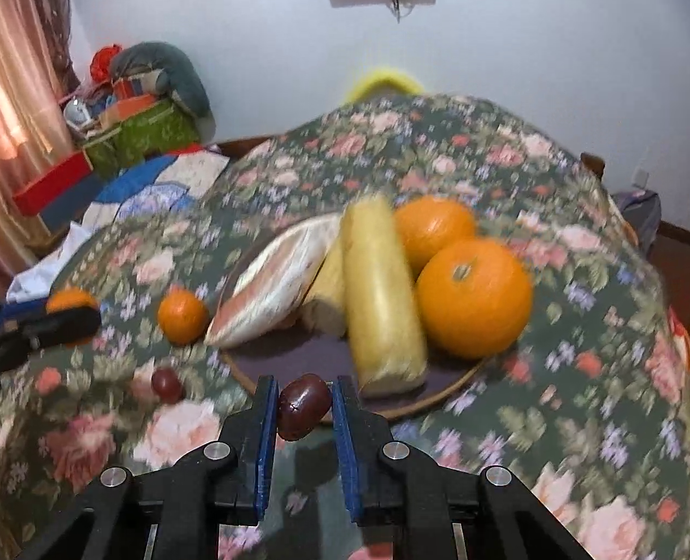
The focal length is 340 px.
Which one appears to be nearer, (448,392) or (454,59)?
(448,392)

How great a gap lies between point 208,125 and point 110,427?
1752mm

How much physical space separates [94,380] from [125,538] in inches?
7.91

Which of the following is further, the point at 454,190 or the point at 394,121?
the point at 394,121

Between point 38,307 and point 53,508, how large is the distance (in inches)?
5.03

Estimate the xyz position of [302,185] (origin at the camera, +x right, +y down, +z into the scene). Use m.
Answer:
(-0.059, -0.136, 0.470)

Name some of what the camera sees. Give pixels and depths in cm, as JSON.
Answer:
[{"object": "dark red jujube", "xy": [304, 406], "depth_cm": 11.1}]

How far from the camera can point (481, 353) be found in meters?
0.16

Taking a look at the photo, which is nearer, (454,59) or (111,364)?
(111,364)

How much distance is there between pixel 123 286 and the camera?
0.27 m

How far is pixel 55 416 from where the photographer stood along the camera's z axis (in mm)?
159

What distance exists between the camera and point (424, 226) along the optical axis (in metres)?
0.20

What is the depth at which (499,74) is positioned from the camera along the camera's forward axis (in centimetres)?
107.6

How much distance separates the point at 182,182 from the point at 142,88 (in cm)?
89.4

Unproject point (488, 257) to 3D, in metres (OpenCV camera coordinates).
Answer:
(0.072, -0.012, 0.158)

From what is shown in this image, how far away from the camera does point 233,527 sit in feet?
0.40

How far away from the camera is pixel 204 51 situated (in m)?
1.25

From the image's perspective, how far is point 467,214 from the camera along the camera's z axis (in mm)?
208
